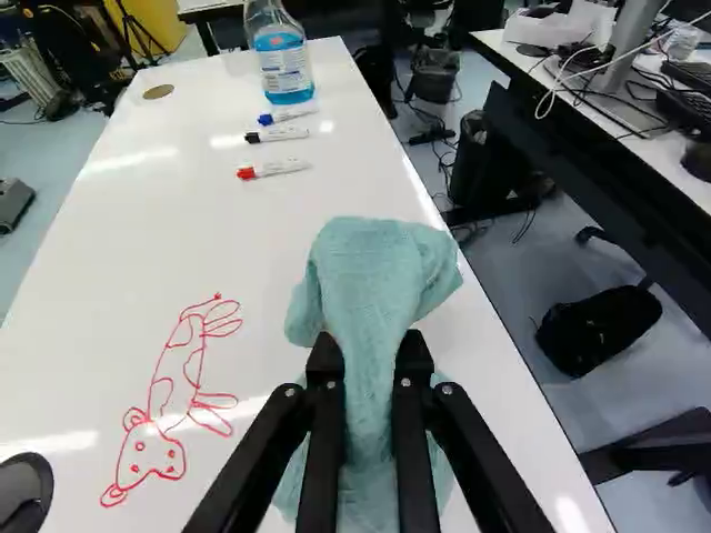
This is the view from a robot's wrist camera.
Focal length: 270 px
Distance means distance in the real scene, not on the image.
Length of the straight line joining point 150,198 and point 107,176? Roughly 13.4 cm
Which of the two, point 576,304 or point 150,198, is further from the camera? Point 576,304
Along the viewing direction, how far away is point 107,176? Roughly 47.1 cm
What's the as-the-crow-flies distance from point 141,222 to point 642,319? Roughly 136.5 cm
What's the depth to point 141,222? Roughly 40.1 cm
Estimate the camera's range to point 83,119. Roughly 229.7 cm
